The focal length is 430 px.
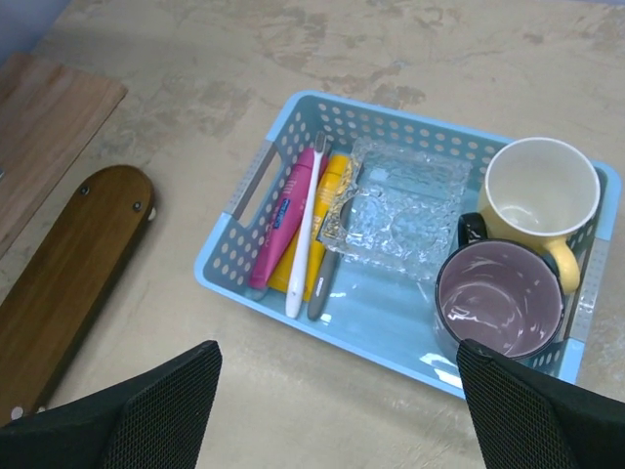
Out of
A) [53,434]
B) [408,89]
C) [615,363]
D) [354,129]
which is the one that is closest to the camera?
[53,434]

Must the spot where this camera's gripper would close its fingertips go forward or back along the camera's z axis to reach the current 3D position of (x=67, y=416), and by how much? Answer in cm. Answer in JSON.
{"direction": "back", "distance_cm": 6.8}

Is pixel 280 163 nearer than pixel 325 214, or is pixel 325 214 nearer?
pixel 325 214

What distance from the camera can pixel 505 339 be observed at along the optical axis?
1.156ft

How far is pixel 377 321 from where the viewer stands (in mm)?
388

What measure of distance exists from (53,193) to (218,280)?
12.08 inches

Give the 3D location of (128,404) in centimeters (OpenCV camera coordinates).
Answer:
(-3.6, 3.3, 8.5)

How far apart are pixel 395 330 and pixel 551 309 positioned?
0.136m

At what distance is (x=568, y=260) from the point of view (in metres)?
0.282

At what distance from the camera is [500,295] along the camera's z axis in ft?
1.189

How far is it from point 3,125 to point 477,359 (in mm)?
692

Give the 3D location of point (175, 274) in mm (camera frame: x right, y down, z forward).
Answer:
(-145, 42, 462)

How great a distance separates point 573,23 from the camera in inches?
18.77

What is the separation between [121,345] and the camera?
17.43 inches

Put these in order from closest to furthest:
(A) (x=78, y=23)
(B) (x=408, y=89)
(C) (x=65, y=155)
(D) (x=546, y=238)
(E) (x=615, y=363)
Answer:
1. (D) (x=546, y=238)
2. (E) (x=615, y=363)
3. (B) (x=408, y=89)
4. (C) (x=65, y=155)
5. (A) (x=78, y=23)

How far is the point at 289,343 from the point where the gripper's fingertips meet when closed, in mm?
267

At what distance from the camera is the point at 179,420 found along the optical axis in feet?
0.356

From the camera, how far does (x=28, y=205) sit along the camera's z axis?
1.745ft

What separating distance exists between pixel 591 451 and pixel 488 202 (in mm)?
260

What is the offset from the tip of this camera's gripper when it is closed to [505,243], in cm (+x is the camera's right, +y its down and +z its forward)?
(13.4, -3.1, 15.8)

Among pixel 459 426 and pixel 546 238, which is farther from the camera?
pixel 459 426

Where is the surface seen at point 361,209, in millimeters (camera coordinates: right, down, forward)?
(51, -26, 434)

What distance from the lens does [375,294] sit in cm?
39.9

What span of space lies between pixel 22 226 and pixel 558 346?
0.583 metres

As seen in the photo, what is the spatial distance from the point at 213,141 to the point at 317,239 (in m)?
0.204

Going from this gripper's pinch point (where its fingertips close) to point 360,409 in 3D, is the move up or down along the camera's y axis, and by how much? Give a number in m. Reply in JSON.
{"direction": "down", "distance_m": 0.115}

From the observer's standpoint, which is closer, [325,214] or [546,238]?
[546,238]
